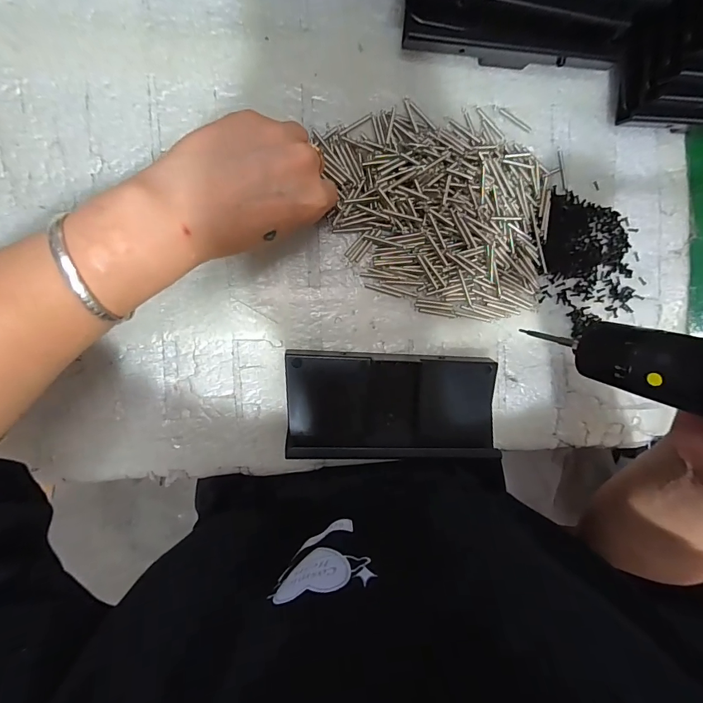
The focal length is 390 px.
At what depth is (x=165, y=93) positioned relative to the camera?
288mm

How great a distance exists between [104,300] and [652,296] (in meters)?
0.418

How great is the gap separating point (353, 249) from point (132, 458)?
235 millimetres

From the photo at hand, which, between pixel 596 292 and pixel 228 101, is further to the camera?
pixel 596 292

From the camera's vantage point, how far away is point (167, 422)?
11.69 inches

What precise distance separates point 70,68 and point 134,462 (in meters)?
0.286

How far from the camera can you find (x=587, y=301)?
0.345m

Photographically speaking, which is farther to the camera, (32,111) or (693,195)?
(693,195)

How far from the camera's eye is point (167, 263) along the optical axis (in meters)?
0.196

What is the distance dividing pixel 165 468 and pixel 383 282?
0.225 m

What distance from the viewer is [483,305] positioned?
32.7 cm

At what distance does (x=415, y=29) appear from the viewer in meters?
0.302

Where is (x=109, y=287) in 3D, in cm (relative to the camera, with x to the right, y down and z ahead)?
(-11.4, -3.0, 18.4)

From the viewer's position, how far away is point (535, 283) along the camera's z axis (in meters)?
0.333

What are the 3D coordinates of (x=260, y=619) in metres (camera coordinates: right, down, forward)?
(-0.066, 0.192, 0.275)

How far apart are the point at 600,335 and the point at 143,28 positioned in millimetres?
365

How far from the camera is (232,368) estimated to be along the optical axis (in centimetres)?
30.5

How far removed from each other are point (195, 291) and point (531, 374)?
283 millimetres

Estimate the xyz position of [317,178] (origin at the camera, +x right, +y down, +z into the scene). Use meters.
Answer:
(-0.020, -0.099, 0.227)

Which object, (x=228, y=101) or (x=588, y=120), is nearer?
(x=228, y=101)

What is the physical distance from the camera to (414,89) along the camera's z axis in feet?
1.026
